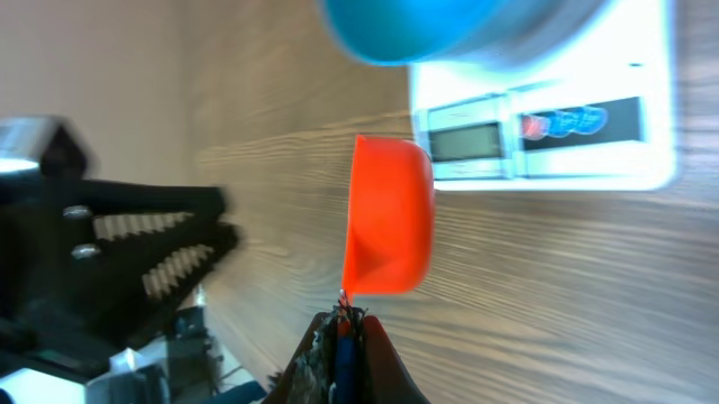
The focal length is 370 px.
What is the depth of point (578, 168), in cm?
20.4
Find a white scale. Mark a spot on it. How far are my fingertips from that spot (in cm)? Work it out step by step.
Where the fingertips would meet: pixel (355, 334), depth ≈ 9.5 cm
White scale: pixel (555, 122), depth ≈ 20.8 cm
Ahead = object depth - fingertip depth = 20.8 - 9.5 = 11.3 cm
Right of the fingertips ≈ 11.4 cm
Down from the fingertips ≈ -7.9 cm
Distance = √(ahead² + right² + down²) = √(11.3² + 11.4² + (-7.9)²) = 17.9 cm
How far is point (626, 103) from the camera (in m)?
0.181
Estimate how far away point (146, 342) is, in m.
0.178
